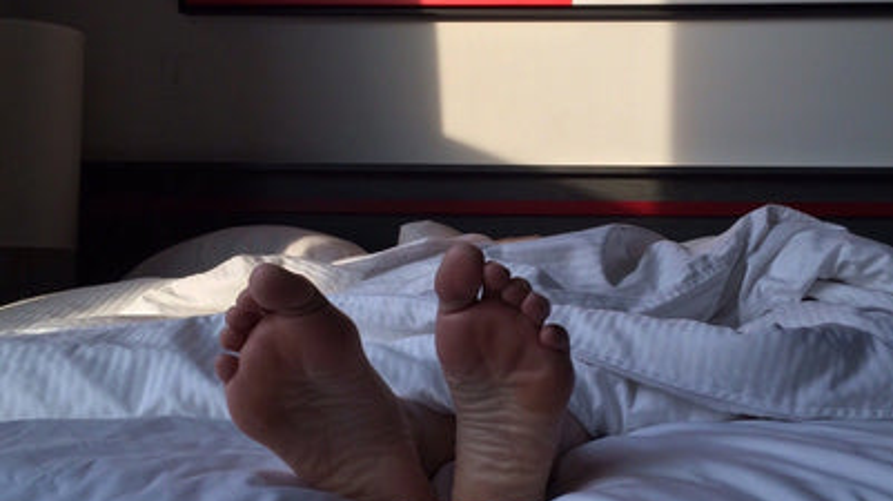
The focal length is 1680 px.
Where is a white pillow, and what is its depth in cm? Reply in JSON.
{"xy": [243, 243], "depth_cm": 310.8}
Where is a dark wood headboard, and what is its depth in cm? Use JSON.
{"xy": [553, 203], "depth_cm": 339.3}
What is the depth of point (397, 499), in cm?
177.5
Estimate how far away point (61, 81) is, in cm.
320.5
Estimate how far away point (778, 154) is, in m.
3.455
